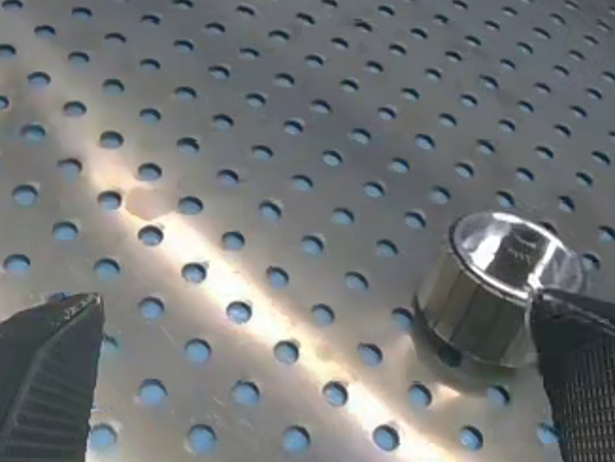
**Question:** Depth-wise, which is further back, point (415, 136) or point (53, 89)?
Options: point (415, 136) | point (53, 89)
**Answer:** point (415, 136)

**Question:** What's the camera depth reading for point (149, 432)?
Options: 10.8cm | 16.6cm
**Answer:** 16.6cm

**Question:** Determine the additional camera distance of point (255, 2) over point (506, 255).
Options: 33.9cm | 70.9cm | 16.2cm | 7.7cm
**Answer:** 7.7cm

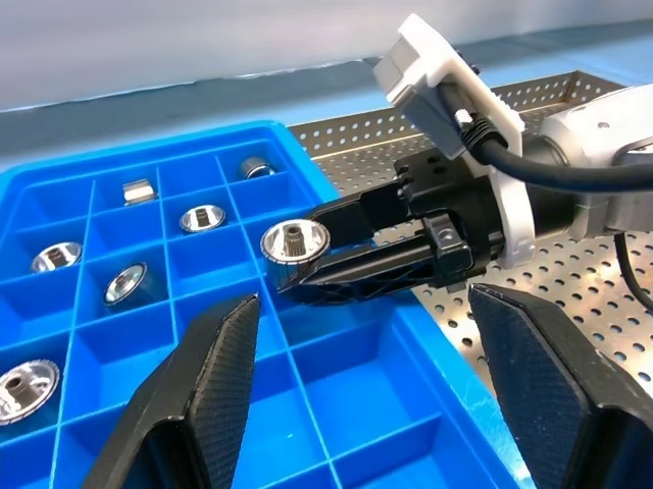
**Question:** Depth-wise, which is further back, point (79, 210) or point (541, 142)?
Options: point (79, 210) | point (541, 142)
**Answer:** point (79, 210)

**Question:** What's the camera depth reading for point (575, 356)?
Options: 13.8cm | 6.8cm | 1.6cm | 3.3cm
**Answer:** 6.8cm

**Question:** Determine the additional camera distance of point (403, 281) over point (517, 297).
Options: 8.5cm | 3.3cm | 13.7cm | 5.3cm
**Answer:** 8.5cm

